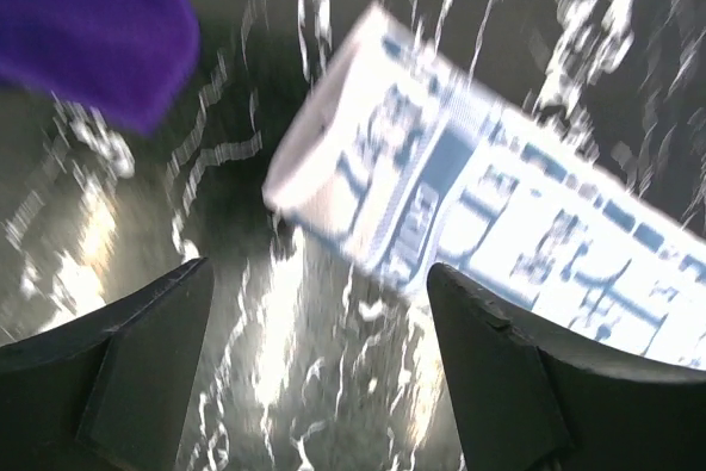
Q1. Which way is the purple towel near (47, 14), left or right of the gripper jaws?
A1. left

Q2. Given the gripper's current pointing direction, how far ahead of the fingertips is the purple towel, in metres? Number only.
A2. 0.106

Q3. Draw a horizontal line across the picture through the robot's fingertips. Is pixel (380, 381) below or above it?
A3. below

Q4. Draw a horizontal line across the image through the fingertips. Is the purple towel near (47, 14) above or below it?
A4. above

